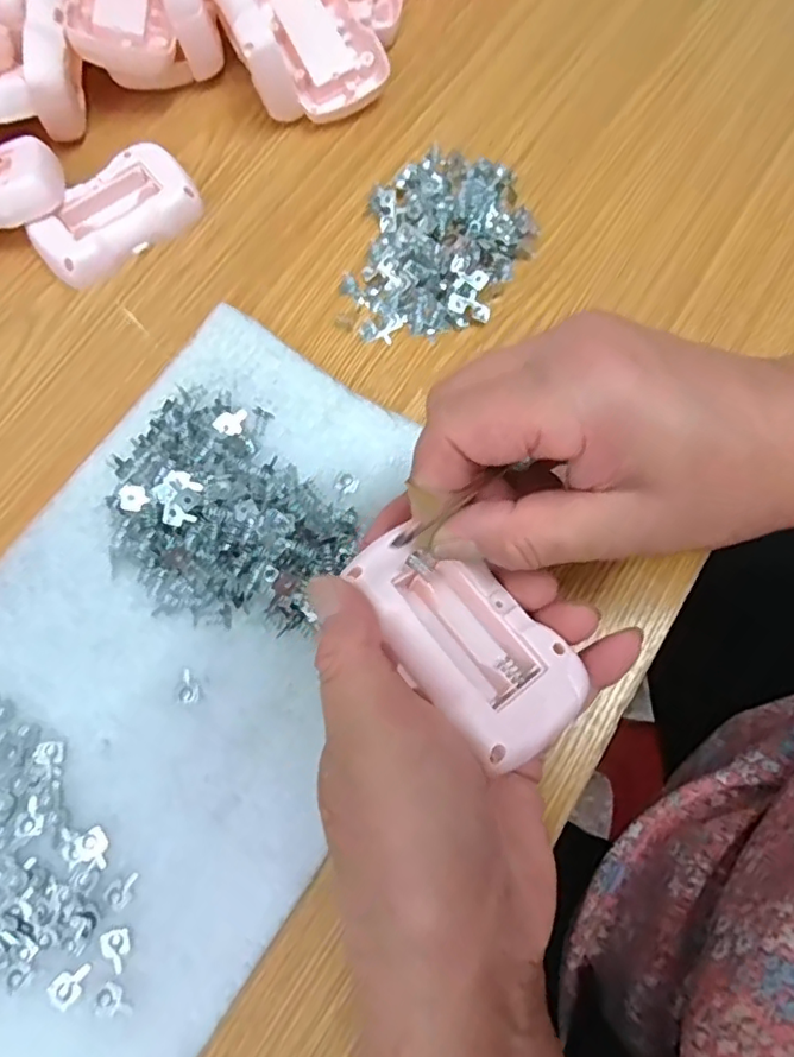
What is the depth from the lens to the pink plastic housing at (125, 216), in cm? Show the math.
Edge pixels: (47, 267), (184, 170)
Actual size across the view ≈ 8.9 cm
Size in the image = √((184 − 47)² + (267 − 170)²) = 168 px
Focal length ≈ 670 px
Distance from the camera = focal length × actual size / size in the image = 670 × 8.9 / 168 = 35.5 cm
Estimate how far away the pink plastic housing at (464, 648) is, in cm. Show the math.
Edge pixels: (377, 538), (557, 739)
Actual size across the view ≈ 9.0 cm
Size in the image = √((557 − 377)² + (739 − 538)²) = 270 px
Distance from the camera = focal length × actual size / size in the image = 670 × 9.0 / 270 = 22.3 cm
